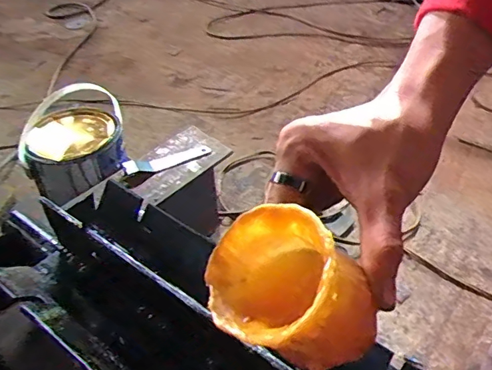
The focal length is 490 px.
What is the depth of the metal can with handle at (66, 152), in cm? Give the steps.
Edge pixels: (19, 162), (118, 102)
True size ~ 19.6 cm
Size in the image = sqrt((118 - 19)**2 + (162 - 102)**2) = 116 px
Depth = focal length * true size / size in the image = 490 * 19.6 / 116 = 82.8 cm
